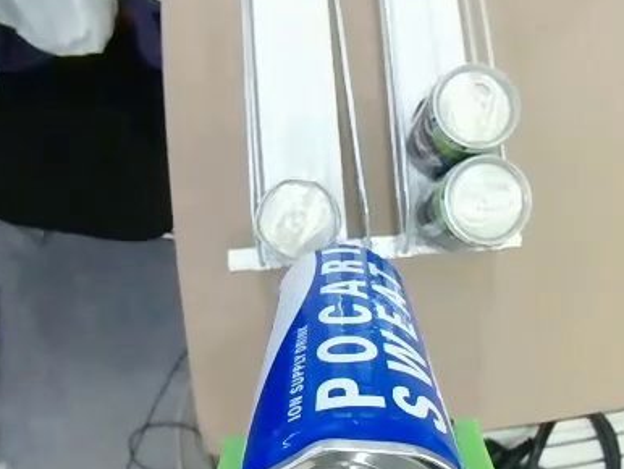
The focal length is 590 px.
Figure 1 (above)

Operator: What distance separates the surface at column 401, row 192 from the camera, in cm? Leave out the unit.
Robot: 48.4
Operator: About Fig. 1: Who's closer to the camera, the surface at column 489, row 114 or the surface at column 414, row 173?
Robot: surface at column 489, row 114
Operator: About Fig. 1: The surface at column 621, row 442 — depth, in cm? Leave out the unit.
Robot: 60.2
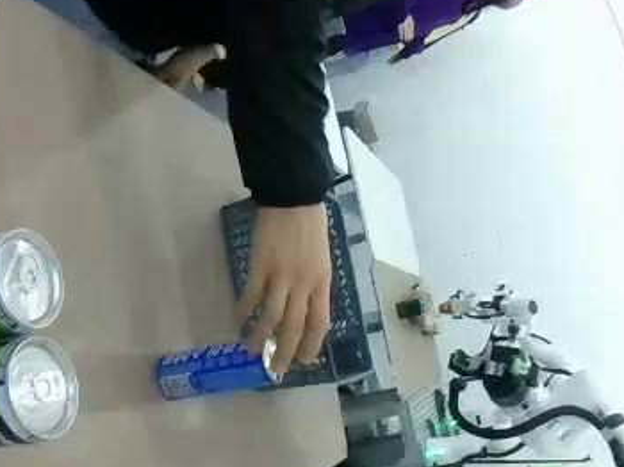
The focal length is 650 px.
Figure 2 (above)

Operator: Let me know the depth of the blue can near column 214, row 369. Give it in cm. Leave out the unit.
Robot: 64.8
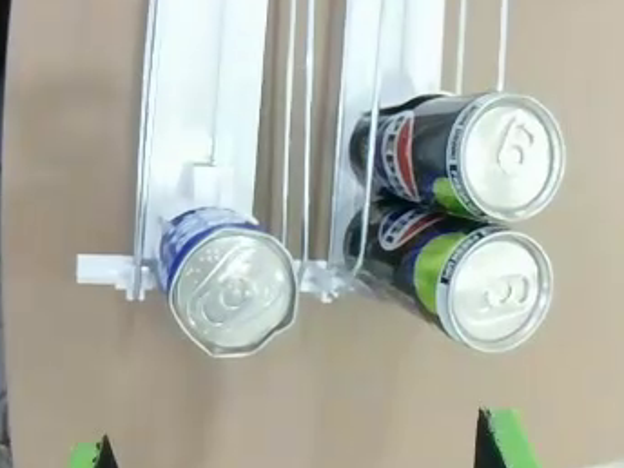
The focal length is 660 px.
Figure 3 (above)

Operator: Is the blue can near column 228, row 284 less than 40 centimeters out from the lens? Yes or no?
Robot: yes
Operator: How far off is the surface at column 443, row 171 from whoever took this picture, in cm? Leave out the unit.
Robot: 27.6
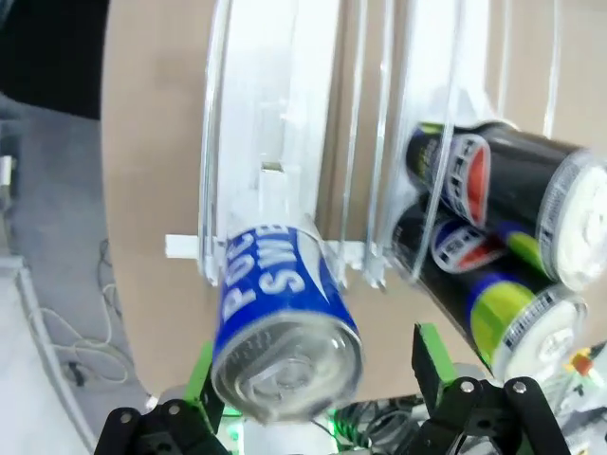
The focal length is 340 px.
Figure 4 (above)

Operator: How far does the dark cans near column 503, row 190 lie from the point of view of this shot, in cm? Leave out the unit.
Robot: 12.7
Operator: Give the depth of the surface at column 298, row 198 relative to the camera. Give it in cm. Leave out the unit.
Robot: 22.3
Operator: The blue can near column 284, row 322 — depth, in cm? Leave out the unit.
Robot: 9.7
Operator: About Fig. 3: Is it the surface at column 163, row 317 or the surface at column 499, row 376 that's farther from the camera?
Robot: surface at column 499, row 376
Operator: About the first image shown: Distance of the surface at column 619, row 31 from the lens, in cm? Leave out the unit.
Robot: 48.4
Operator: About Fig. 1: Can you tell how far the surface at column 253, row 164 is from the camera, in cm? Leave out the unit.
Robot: 48.9
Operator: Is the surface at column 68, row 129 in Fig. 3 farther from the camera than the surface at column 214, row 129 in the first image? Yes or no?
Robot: no
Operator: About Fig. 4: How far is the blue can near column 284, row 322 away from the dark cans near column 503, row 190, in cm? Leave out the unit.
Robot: 10.4
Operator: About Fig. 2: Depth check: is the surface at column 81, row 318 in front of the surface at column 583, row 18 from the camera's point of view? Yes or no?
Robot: yes
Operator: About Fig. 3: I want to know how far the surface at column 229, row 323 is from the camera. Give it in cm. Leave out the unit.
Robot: 25.2
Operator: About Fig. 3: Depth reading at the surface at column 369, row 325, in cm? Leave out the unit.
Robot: 42.4
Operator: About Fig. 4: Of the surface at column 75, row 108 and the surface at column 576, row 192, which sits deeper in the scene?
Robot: surface at column 75, row 108
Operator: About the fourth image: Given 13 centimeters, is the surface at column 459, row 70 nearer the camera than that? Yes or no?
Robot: no
